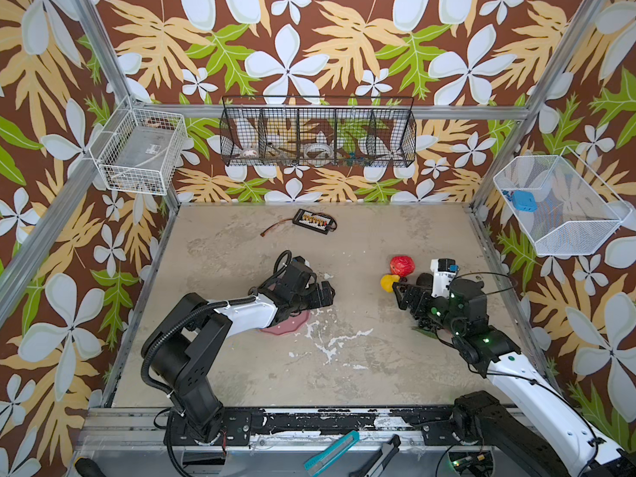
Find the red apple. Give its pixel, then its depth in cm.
(404, 266), 98.1 cm
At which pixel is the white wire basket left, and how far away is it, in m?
(136, 151), 0.866 m
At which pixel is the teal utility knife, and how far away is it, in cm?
(324, 459), 71.2 cm
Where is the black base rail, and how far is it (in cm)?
(335, 425), 76.7 cm
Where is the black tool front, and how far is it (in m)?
(387, 451), 0.721 m
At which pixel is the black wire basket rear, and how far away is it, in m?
(262, 130), 0.972 m
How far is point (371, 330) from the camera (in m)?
0.914
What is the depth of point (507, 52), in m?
0.831
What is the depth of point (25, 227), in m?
0.597
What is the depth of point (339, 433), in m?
0.751
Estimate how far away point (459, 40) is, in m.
0.810
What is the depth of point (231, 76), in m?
0.881
